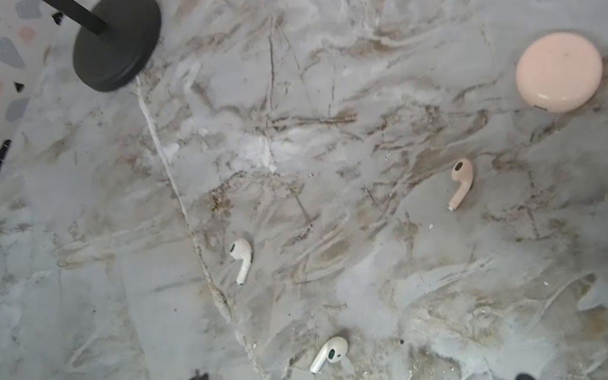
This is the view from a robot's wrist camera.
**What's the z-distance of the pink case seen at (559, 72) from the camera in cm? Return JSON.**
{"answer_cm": 22}

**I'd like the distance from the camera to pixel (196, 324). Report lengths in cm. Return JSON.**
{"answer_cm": 33}

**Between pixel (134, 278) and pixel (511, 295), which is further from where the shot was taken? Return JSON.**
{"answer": "pixel (134, 278)"}

